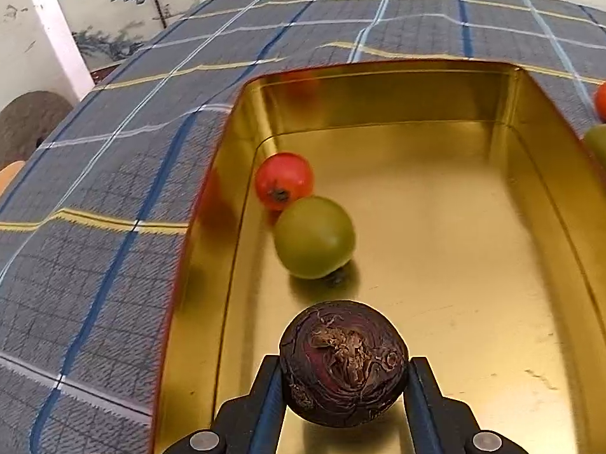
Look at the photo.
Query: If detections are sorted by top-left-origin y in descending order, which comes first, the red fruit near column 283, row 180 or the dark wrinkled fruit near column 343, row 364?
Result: the dark wrinkled fruit
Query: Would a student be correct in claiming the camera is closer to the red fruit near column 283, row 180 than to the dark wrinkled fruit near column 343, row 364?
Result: no
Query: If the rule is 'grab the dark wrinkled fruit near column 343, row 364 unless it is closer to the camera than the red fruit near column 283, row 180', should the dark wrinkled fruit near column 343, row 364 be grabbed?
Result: no
